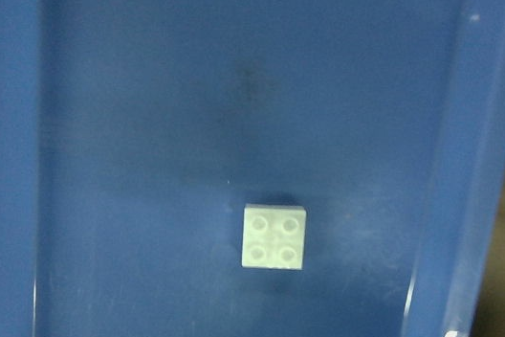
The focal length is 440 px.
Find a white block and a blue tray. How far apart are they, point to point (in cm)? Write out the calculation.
White block: pixel (273, 230), depth ~ 24.6 cm
Blue tray: pixel (130, 112), depth ~ 24.6 cm
Gap across the image ~ 10.3 cm
Depth gap = 24.6 - 24.6 = 0.0 cm
Straight-line distance = sqrt(gap across the image**2 + depth gap**2) = sqrt(10.3**2 + 0.0**2) = 10.3 cm
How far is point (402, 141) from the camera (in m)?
0.251
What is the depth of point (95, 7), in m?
0.238
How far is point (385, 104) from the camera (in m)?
0.247
